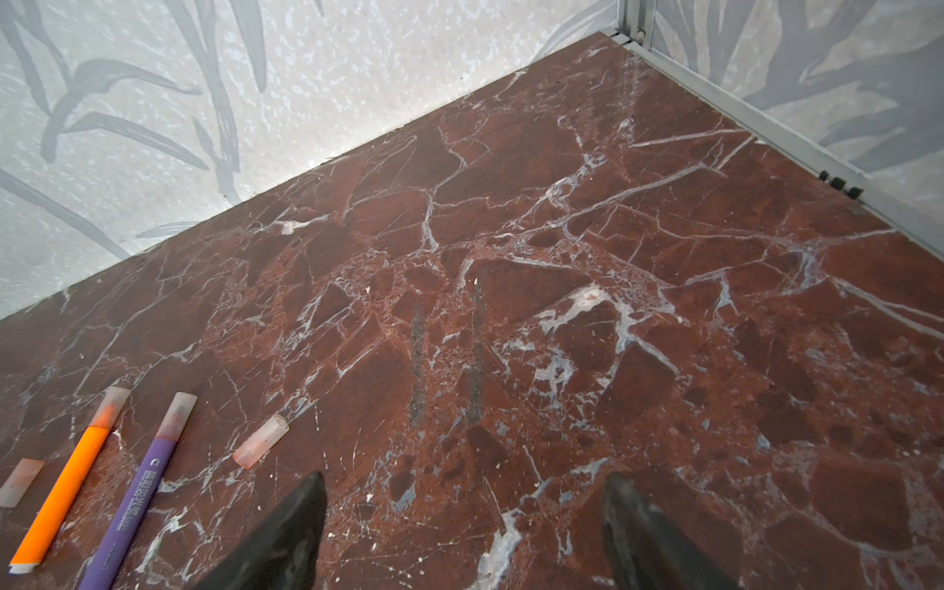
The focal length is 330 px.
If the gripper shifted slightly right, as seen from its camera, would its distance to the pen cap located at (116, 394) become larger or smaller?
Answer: Larger
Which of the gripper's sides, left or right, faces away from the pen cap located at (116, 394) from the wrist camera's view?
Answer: Right
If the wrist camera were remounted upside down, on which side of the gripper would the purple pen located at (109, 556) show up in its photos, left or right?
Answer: Right
